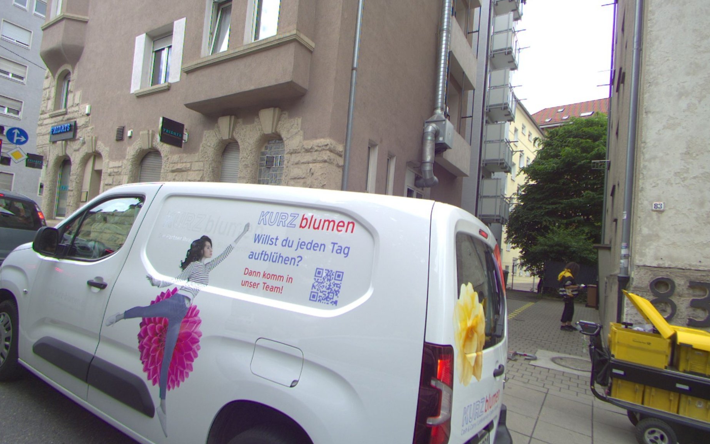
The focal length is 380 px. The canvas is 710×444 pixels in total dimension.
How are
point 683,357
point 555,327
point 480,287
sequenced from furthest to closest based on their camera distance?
1. point 555,327
2. point 683,357
3. point 480,287

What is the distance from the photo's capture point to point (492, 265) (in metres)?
2.14

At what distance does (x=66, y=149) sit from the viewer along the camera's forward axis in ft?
46.1

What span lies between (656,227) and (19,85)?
129 ft

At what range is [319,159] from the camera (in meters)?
7.71

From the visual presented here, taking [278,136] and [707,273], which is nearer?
[707,273]

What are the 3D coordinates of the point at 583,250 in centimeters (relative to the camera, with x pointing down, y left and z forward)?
(128, -1062, 1772)

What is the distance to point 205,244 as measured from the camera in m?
2.17

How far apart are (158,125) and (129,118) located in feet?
5.42

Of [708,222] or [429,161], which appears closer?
[708,222]

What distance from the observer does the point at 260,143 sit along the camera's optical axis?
29.2 feet

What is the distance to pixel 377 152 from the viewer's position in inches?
368

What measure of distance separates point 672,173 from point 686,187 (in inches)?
8.9

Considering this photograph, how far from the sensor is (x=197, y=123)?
10088mm

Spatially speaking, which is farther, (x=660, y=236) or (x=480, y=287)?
(x=660, y=236)

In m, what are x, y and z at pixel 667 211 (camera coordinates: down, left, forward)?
(-0.12, -3.87, 4.75)

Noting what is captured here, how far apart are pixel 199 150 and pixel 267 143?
2.26 m

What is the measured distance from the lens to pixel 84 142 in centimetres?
1330

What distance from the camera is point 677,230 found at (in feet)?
15.4

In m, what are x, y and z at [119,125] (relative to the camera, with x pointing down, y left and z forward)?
(-2.97, 7.52, 12.23)

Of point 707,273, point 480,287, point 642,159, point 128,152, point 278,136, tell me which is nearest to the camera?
point 480,287

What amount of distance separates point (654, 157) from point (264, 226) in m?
5.21

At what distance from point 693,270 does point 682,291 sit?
29 centimetres
